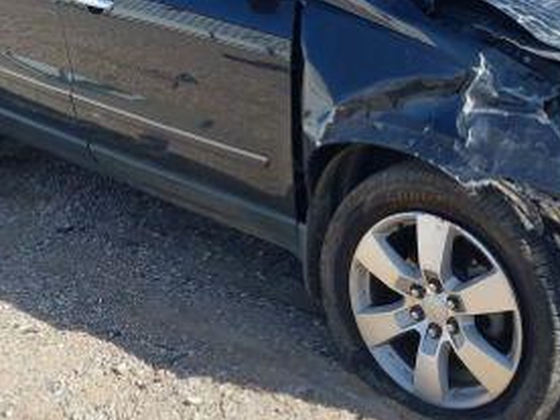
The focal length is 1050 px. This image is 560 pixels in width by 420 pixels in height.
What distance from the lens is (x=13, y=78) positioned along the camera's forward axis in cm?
474

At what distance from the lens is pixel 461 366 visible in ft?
10.9

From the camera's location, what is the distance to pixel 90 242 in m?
4.83

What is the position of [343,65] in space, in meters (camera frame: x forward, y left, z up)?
(3.20, -0.19, 0.44)

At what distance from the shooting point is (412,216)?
10.2 feet

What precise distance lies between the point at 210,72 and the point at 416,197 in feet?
3.26

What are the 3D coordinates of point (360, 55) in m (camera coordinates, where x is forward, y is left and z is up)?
(3.16, -0.24, 0.47)

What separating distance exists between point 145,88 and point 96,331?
0.92 meters

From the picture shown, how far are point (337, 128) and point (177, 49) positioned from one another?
0.83 m

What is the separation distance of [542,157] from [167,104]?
5.30ft

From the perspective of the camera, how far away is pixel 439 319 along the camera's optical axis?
10.4 feet

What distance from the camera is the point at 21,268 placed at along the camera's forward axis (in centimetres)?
464

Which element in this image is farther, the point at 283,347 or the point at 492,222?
the point at 283,347

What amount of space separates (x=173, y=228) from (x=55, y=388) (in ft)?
4.31

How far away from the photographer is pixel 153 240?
188 inches

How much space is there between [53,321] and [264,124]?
3.98 feet

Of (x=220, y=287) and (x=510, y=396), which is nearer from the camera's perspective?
(x=510, y=396)

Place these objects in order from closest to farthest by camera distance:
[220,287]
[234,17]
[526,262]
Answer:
1. [526,262]
2. [234,17]
3. [220,287]

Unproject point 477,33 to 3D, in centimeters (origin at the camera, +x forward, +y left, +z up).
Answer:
(297, -57, 51)

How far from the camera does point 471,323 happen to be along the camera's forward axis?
311cm

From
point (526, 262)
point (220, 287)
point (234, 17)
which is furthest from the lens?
point (220, 287)

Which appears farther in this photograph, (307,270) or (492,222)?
(307,270)

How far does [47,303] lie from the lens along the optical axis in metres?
4.31
